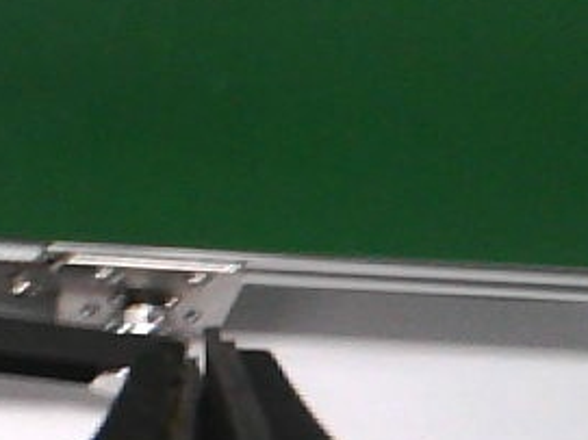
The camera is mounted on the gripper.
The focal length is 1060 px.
Give me the depth of the spot at (510, 128). Roughly is fine. Tell me briefly. -> It's roughly 306 mm from the lens.
Find the distance between the spot at (510, 128) and the spot at (22, 269). Roughly is fine. Tell me briefly. -> My estimate is 141 mm.
Is the spot at (22, 269) further back in the scene than the spot at (547, 53)? -> no
What's the distance from my viewpoint to the spot at (302, 124)? Roughly is fine. Tell me briefly. -> Close to 294 mm.
The spot at (20, 14) is how far from the camera? Roughly is fine. Tell me briefly. -> 292 mm, roughly.
